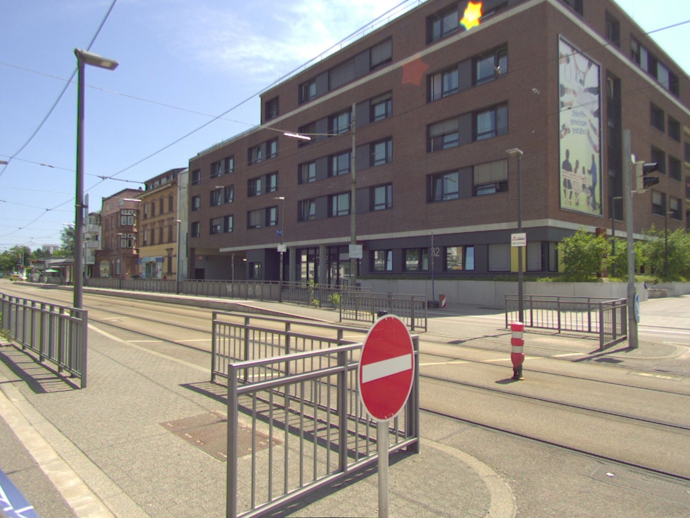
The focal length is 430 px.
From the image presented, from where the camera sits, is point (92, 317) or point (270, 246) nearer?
point (92, 317)

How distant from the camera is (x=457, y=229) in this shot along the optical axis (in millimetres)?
23842

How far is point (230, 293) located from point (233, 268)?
78.9ft

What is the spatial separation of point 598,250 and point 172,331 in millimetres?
17655

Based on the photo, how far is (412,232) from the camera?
2603 centimetres

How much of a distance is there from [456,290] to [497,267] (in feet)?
7.77

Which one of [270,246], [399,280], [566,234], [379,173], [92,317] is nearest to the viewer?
[92,317]

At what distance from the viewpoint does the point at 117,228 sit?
226 feet

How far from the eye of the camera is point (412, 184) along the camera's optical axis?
1028 inches

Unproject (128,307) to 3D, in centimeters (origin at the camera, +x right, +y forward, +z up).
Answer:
(-1085, 2116, -238)

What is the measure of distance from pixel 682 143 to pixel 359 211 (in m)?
26.2

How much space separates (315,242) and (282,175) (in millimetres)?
7110

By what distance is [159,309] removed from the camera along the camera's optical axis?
19936 millimetres

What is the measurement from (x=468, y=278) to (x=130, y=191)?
59584mm

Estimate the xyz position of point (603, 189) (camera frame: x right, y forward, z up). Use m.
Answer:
(14.31, 24.37, 3.77)

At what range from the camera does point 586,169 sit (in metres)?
23.3

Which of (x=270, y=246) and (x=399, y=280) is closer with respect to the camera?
(x=399, y=280)

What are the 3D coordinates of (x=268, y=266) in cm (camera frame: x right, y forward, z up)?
(-683, 3807, -67)

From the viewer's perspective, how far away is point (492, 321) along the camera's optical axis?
15.2 meters

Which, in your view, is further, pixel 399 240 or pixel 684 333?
pixel 399 240

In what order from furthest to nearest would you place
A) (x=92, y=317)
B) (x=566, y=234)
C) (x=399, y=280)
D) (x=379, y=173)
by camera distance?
(x=379, y=173)
(x=399, y=280)
(x=566, y=234)
(x=92, y=317)

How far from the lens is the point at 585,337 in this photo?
1061 centimetres

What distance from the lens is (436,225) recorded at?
24.9 m
